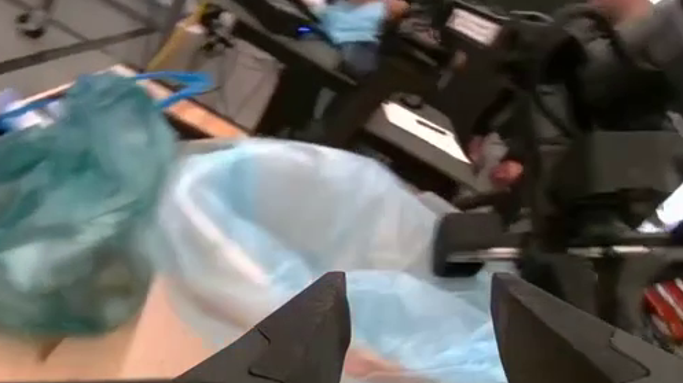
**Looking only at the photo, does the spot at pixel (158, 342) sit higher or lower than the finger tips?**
Lower.

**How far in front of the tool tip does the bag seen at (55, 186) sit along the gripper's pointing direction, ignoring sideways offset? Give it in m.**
Approx. 0.265 m.

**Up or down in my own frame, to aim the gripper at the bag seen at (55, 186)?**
Down.

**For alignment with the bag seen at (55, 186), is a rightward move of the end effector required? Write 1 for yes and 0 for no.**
0

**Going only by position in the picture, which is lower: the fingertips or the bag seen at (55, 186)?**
The fingertips.

